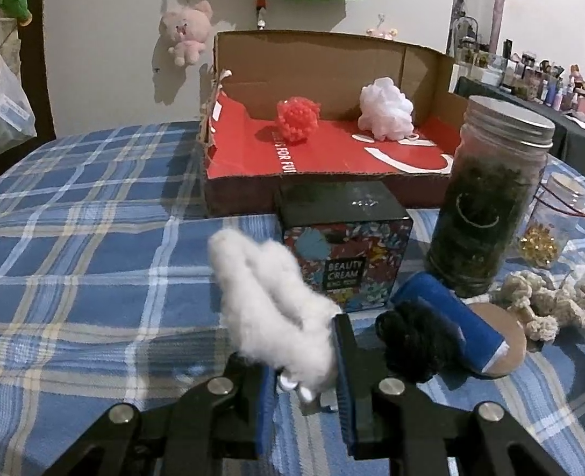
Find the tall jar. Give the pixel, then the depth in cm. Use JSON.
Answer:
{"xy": [492, 196], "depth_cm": 16.3}

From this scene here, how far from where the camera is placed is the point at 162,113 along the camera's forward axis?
4.053ft

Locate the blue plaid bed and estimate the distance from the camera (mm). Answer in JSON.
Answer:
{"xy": [50, 244], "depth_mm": 223}

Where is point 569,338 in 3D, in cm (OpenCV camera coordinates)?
(19.8, 7.2, 16.7)

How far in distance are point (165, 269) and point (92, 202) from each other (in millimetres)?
139

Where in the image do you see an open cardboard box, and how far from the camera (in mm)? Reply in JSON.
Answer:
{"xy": [330, 53], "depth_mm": 427}

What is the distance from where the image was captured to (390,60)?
44.1 cm

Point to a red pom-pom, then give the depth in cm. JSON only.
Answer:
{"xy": [295, 120], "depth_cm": 37.9}

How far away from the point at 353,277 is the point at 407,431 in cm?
11.9

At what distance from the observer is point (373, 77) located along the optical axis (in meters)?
0.46

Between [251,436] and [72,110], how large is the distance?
1567 mm

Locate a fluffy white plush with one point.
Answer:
(270,303)

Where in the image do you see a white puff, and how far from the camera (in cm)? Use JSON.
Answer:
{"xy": [384, 108], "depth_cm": 40.8}

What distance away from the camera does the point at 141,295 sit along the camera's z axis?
7.51 inches

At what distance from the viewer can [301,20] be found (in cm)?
108.0

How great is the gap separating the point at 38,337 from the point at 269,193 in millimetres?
196

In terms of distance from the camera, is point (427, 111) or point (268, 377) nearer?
point (268, 377)

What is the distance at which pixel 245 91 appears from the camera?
1.454 feet

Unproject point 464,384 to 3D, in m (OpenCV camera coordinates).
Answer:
(0.093, 0.080, 0.149)

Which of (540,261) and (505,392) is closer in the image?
(505,392)

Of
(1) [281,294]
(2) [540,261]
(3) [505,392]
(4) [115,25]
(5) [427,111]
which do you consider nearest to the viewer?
(1) [281,294]

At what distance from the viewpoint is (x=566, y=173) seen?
42.6 cm

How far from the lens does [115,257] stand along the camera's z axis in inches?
8.54
